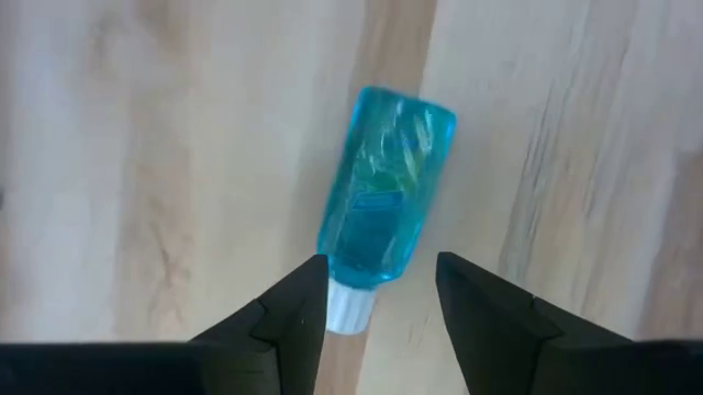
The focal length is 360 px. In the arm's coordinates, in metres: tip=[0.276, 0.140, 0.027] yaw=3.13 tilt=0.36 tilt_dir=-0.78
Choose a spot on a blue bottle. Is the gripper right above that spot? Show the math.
Blue bottle: pixel (401, 126)
Going straight down, the gripper lands at: (396, 248)
Gap right in the image ≈ 0.002 m
Gap up in the image ≈ 0.043 m
Image right, in the arm's axes = (cos(yaw), sin(yaw)) = (cos(3.13), sin(3.13)) = (-1.000, 0.012)
Image up, in the arm's axes = (-sin(yaw), cos(yaw)) = (-0.012, -1.000)
Move = gap right * image right + gap up * image up = 0.002 * (-1.000, 0.012) + 0.043 * (-0.012, -1.000) = (-0.003, -0.043) m
Target = tip + move = (0.276, 0.140) + (-0.003, -0.043) = (0.273, 0.097) m
Length of the move = sqrt((-0.003)^2 + (-0.043)^2) = 0.043 m
Lined up (within 0.02 m)? 0.043 >= 0.02, so no
